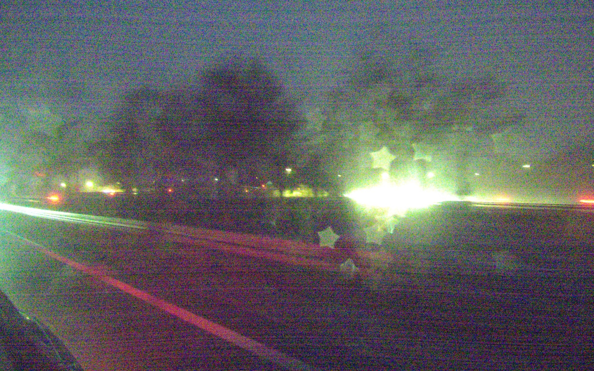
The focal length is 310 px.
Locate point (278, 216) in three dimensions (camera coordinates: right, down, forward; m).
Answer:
(-0.81, 1.86, 18.23)

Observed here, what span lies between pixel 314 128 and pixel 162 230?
2110cm

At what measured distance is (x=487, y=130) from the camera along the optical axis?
27357mm

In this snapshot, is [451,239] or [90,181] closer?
[451,239]

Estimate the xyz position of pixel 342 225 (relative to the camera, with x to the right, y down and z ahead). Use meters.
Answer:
(2.05, 1.67, 12.82)

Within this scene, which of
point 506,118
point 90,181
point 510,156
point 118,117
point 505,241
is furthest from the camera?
point 90,181

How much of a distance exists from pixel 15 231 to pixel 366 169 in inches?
1008

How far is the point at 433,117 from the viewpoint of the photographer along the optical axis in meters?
23.9

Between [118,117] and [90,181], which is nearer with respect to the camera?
[118,117]

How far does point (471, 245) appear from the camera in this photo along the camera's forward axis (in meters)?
8.15

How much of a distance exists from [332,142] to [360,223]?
2055 centimetres

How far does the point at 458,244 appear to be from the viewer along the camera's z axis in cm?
832

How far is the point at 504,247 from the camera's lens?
767 centimetres

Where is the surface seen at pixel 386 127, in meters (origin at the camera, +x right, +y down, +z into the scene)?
(7.85, -4.61, 25.68)

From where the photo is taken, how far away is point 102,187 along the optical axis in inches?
2505

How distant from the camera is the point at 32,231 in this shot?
11593 millimetres

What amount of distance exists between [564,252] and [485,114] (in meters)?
25.7

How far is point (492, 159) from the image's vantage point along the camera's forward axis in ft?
88.1

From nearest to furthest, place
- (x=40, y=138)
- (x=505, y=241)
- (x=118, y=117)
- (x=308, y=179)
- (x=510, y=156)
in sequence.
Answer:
(x=505, y=241) < (x=118, y=117) < (x=510, y=156) < (x=40, y=138) < (x=308, y=179)

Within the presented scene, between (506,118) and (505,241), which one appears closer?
(505,241)

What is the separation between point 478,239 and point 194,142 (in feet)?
37.2

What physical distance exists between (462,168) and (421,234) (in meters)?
25.2

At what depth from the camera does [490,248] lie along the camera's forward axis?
766cm
